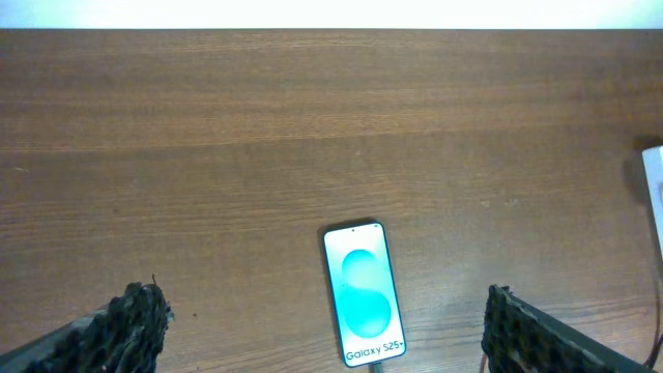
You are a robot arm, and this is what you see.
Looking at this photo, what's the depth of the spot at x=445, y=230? roughly 431 millimeters
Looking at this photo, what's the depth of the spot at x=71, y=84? roughly 384 millimeters
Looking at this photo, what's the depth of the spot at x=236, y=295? roughly 381 millimeters
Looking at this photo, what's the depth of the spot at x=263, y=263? roughly 390 millimeters
